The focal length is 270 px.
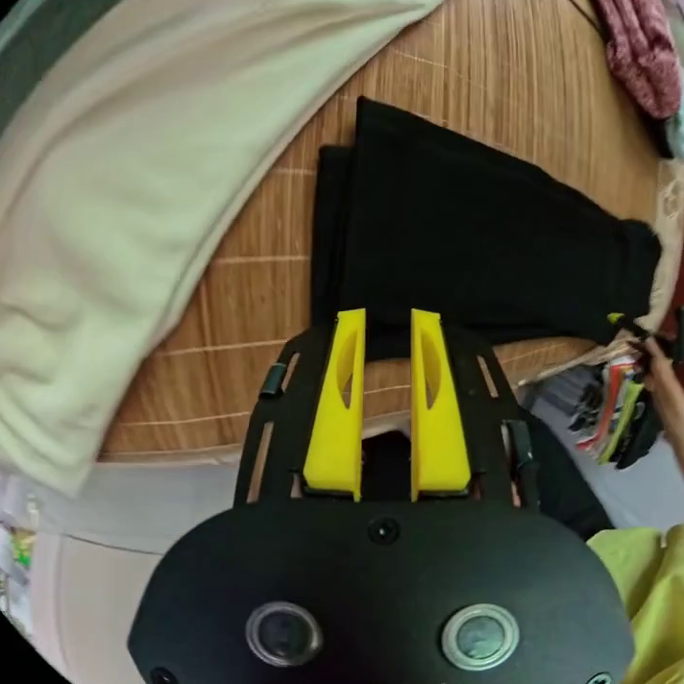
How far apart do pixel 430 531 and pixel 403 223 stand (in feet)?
0.70

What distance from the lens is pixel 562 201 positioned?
232 millimetres

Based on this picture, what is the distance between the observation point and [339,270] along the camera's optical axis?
21.1 centimetres

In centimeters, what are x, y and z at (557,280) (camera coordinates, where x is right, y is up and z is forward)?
(28.4, 7.8, 27.8)

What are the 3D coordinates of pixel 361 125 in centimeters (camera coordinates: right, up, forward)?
(0.9, 16.1, 16.2)

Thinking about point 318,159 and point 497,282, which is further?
point 497,282

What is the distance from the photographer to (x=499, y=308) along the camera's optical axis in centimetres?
26.6

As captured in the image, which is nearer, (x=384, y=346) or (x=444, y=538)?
(x=444, y=538)

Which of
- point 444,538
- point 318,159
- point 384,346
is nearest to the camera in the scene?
point 444,538

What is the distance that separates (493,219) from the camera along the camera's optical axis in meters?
0.22

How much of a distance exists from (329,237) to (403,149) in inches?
3.77

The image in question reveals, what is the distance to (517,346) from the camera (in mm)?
312

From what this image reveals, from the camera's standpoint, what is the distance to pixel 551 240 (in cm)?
25.2

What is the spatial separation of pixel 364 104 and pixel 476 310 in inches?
8.77

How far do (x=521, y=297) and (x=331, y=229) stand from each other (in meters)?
0.23

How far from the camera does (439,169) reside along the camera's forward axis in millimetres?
191

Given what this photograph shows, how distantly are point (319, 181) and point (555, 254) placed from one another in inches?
11.82

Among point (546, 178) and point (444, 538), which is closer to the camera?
point (444, 538)

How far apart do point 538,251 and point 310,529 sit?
0.34 m

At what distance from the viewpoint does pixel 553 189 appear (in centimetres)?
22.4

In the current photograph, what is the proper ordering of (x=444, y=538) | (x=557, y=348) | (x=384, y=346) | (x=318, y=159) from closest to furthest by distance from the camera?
1. (x=444, y=538)
2. (x=318, y=159)
3. (x=384, y=346)
4. (x=557, y=348)

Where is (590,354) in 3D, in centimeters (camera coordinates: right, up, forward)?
(48.4, -3.7, 38.6)

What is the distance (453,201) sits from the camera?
0.21 metres
